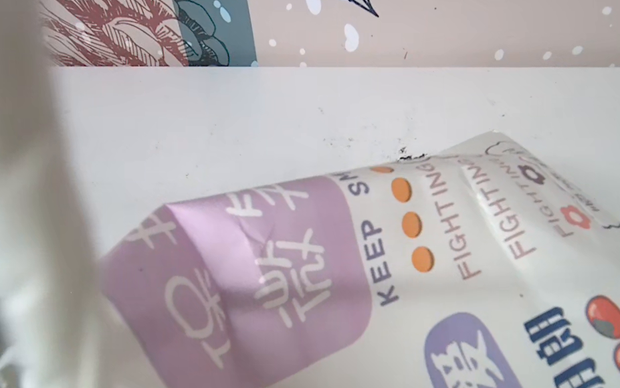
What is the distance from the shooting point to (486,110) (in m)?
0.46

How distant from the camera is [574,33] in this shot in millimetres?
491

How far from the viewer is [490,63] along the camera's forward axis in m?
0.52

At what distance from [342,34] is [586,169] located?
0.28m

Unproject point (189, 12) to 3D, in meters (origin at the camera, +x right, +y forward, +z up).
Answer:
(-0.136, 0.542, 0.188)

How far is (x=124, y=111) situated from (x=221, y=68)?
12.0 centimetres

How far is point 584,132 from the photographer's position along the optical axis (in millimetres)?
427

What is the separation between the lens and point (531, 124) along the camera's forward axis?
1.447 feet

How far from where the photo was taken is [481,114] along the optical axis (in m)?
0.46

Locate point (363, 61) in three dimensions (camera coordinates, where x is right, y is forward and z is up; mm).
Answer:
(63, 545, 139)

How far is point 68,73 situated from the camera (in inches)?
22.80

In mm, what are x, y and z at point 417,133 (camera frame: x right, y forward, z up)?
(105, 446, 52)

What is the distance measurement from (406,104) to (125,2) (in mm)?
338

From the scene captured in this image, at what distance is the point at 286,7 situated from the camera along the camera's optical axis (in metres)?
0.52

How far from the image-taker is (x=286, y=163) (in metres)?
0.44
